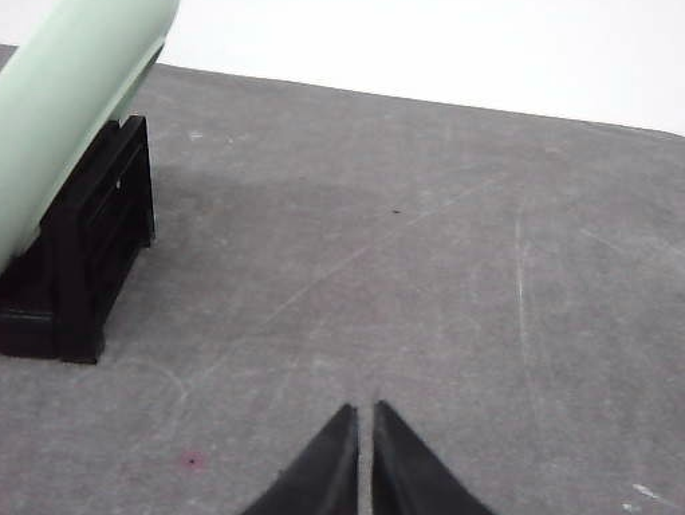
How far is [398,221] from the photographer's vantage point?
17.44 inches

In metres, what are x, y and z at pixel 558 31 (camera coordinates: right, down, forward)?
(0.231, -0.241, 0.652)

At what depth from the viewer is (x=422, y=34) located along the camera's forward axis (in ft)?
2.162

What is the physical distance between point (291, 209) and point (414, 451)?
0.349 metres

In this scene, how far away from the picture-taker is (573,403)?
0.983 feet

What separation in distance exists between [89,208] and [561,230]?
1.110ft

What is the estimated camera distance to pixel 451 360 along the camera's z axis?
31.7cm

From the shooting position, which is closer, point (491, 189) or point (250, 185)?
point (250, 185)

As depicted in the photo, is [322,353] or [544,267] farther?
[544,267]

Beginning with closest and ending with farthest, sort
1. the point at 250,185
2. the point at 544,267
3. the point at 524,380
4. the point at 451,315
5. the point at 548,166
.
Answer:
the point at 524,380 < the point at 451,315 < the point at 544,267 < the point at 250,185 < the point at 548,166

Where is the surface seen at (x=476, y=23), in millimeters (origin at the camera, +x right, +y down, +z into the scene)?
(143, -248, 651)

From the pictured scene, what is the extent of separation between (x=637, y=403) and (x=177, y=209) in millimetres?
306

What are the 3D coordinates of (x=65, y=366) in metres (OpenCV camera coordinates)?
(-0.127, 0.050, 0.283)

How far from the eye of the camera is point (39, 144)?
8.19 inches

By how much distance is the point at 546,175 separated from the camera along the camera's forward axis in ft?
1.811

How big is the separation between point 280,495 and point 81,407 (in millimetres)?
209

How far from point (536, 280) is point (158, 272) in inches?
9.35

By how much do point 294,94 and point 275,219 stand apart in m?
0.278

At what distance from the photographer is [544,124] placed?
68.3cm

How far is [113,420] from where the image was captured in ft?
0.851

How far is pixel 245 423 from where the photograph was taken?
266 mm

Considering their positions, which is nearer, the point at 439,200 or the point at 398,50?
the point at 439,200

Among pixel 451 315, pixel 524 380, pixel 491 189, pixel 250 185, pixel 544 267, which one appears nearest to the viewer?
pixel 524 380
